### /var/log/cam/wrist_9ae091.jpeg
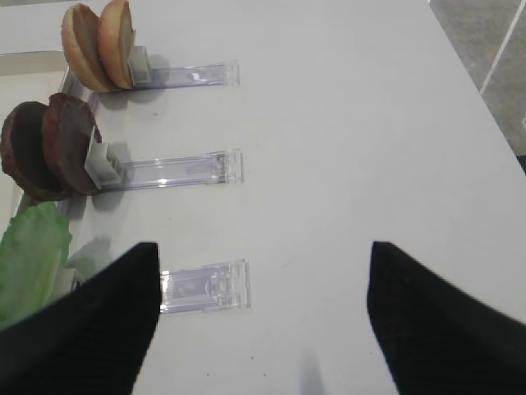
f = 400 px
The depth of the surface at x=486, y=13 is 65.1 in.
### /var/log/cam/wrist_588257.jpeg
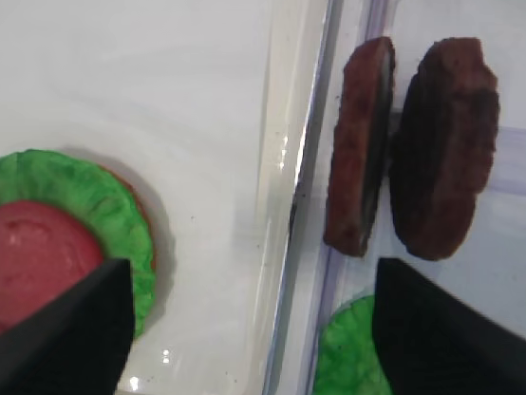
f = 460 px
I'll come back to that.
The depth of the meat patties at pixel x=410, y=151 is 8.1 in.
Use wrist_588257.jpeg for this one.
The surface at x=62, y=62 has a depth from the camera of 9.9 in.
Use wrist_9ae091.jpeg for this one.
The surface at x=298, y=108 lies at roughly 17.9 in from the camera.
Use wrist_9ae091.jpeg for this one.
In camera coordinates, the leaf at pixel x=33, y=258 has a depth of 11.1 in.
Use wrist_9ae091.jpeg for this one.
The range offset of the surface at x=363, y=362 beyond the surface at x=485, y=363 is 9.0 in.
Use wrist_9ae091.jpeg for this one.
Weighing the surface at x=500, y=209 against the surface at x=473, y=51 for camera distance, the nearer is the surface at x=500, y=209.
